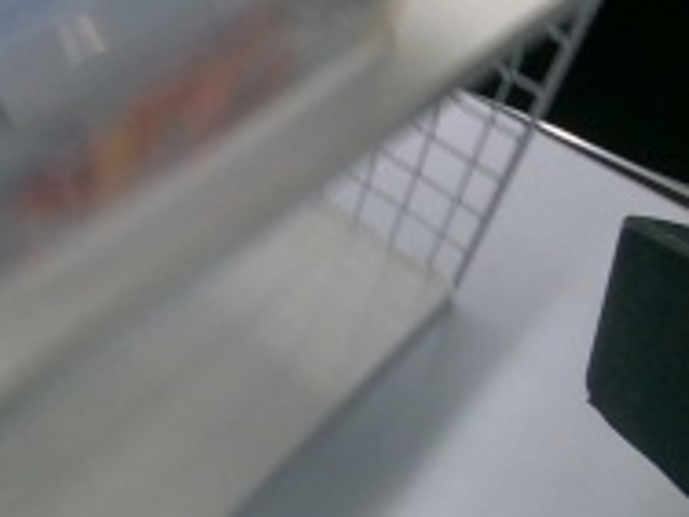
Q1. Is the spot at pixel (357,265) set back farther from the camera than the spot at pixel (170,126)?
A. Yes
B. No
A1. A

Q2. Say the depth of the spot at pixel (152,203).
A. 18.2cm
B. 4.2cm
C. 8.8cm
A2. A

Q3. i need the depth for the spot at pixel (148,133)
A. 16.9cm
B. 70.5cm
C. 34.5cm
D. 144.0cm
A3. A

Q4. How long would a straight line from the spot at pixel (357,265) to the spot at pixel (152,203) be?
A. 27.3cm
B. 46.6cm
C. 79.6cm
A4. A

